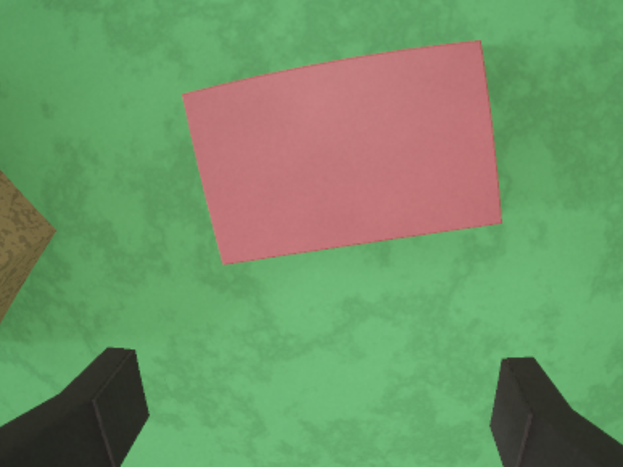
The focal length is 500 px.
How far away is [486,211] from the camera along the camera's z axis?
133 mm

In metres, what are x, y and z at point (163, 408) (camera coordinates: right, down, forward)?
(-0.064, 0.074, 0.200)

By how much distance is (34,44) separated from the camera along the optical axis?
158 millimetres

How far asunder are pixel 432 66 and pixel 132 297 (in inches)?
5.32

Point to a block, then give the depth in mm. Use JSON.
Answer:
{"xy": [348, 152], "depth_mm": 133}

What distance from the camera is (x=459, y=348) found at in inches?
6.92

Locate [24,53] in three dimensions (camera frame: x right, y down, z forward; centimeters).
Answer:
(-10.7, -6.8, 15.9)

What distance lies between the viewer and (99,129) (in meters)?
0.166

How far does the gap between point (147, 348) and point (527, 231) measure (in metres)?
0.150

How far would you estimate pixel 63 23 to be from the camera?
0.155 m

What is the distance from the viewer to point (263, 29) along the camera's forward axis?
150mm

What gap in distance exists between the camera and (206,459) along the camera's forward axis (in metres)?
0.206

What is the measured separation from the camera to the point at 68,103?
6.45 inches
